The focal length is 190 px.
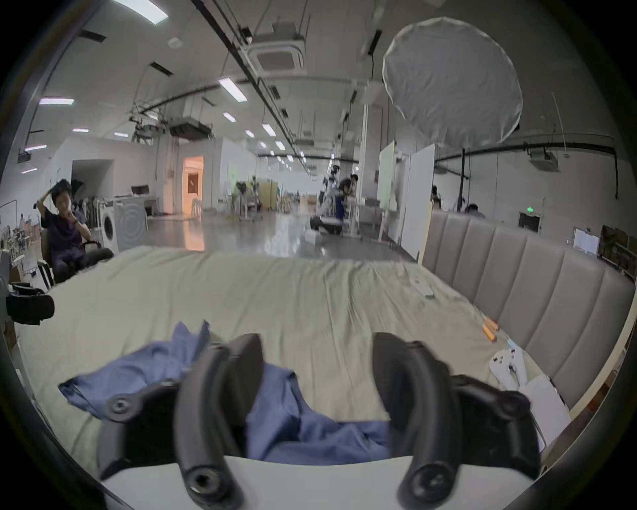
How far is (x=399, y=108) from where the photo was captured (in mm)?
884

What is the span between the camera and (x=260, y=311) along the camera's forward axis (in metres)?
0.53

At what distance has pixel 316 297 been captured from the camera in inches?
25.54

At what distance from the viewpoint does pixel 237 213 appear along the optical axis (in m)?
6.11

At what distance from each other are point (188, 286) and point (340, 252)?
2523mm

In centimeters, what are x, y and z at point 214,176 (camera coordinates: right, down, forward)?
(-392.8, -294.9, 600.0)

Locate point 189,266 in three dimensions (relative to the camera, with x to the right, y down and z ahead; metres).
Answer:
(-0.619, 0.055, 0.765)

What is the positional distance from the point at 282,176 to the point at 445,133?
720.3 cm

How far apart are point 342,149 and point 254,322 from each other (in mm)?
7684

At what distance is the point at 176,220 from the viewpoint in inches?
193.18

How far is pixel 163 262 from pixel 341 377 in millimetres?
979

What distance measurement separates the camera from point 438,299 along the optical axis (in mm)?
649

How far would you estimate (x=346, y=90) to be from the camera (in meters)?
4.65

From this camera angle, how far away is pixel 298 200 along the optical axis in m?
7.04

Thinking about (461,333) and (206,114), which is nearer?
(461,333)

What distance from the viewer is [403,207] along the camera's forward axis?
335.2cm

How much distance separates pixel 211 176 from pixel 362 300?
7502 millimetres

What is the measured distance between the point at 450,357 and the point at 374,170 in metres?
5.92

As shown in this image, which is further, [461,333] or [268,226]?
[268,226]

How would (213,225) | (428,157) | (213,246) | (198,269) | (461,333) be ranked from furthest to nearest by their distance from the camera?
(213,225)
(213,246)
(428,157)
(198,269)
(461,333)

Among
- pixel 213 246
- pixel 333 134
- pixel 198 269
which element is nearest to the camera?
pixel 198 269

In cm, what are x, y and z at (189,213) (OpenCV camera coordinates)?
(-493.3, -159.4, 596.8)

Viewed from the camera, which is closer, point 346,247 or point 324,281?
point 324,281
